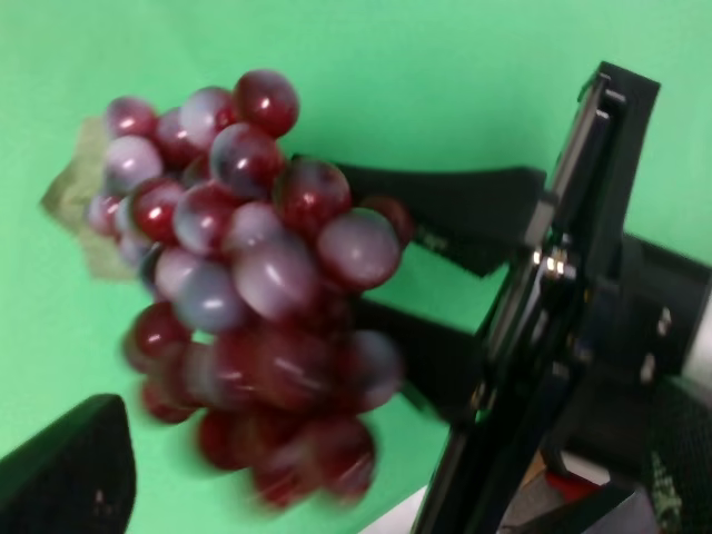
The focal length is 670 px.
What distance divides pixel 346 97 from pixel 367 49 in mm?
34

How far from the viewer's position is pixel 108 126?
0.202 metres

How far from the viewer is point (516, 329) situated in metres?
0.181

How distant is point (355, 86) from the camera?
16.92 inches

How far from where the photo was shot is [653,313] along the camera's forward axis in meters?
0.167

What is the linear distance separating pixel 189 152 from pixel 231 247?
0.048 meters

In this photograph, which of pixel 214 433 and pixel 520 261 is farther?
pixel 520 261

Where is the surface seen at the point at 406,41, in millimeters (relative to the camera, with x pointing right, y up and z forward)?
(34, 145, 445)

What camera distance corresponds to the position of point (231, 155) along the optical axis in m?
0.149

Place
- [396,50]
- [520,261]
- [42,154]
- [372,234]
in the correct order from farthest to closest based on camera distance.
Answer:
[396,50]
[42,154]
[520,261]
[372,234]

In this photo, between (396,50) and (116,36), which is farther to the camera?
(396,50)

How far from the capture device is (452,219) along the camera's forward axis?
0.185 m

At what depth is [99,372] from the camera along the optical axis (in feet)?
1.218

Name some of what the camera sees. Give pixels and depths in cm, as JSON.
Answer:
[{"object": "grapes", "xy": [257, 268], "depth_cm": 14.3}]

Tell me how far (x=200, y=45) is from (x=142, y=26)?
0.032 meters

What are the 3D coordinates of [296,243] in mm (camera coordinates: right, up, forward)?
(-13, 4, 147)

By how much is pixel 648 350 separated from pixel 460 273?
0.315 meters

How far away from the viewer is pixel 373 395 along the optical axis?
0.154 meters
